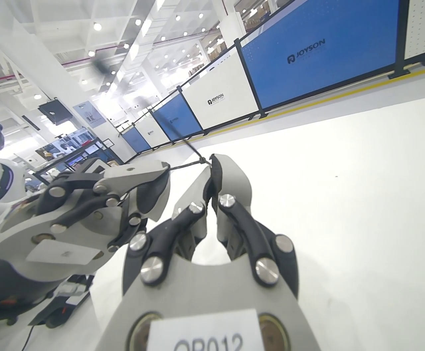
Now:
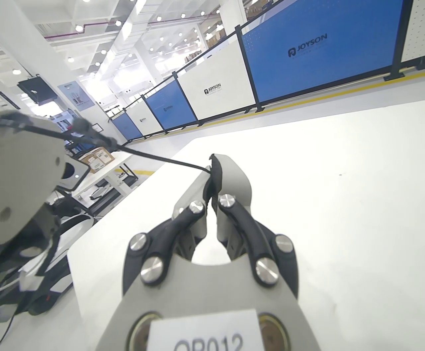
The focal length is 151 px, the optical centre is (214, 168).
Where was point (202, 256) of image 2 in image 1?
[208, 259]
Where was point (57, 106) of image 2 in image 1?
[72, 125]
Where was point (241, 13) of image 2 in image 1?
[240, 26]
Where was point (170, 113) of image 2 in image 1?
[176, 124]
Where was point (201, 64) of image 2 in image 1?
[204, 77]
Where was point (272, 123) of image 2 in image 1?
[276, 128]
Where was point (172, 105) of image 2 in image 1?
[177, 117]
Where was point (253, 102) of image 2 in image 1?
[256, 109]
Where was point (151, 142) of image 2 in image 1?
[159, 153]
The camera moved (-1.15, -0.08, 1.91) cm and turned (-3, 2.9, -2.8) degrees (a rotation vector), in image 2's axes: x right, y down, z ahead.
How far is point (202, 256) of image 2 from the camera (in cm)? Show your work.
In image 1: (208, 259)
Lens distortion: small
Without the rotation = (208, 259) rotated by (3, -2.9, 2.8) degrees = (196, 248)
Parallax in y = 248 - 256 = -8 px, too small to triangulate
Depth ≈ 23.0 cm
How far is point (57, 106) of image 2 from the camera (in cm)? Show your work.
In image 1: (72, 125)
Lens distortion: too large to triangulate
Depth ≈ 408.7 cm
